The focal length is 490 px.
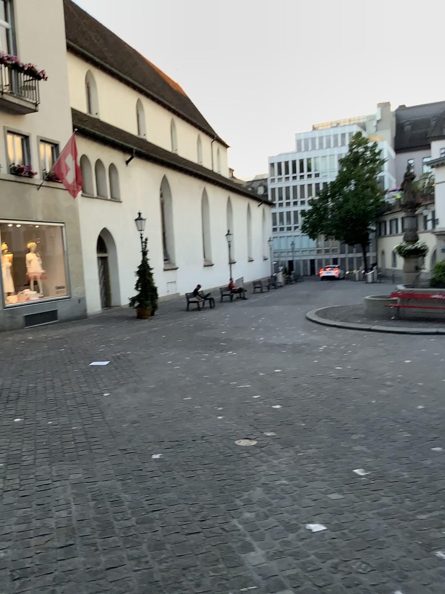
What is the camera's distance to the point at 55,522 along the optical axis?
9.38 ft

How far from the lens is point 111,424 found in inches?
188

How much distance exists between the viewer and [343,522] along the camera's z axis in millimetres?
2787

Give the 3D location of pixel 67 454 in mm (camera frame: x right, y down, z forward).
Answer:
(-1256, 1336, 4008)

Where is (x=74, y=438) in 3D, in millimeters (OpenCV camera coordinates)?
(-1320, 1325, 4410)

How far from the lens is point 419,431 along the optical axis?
14.6 ft

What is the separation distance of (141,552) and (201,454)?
1.41 meters

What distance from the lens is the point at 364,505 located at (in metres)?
2.99

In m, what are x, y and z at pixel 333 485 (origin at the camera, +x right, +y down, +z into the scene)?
(0.75, 1.30, 3.31)

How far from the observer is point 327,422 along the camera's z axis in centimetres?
476

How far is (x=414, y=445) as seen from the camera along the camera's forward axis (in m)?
4.10

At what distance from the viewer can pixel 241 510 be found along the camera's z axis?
294 cm

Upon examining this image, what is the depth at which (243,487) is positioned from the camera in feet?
10.7

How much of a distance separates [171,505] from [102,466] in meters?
0.92
